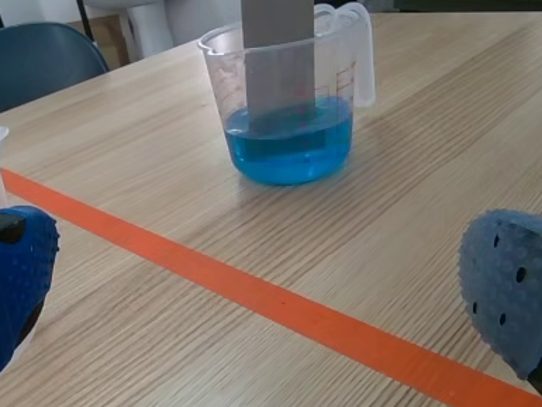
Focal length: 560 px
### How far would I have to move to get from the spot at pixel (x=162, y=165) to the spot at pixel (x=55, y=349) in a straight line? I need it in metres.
Roughly 0.192 m in a straight line.

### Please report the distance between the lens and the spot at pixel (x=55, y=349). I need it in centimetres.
Around 22.7 cm.

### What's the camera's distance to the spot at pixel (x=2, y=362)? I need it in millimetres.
About 94 mm.

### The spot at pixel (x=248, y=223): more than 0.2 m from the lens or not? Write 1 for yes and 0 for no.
1

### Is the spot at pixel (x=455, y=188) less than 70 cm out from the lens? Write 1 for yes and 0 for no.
1

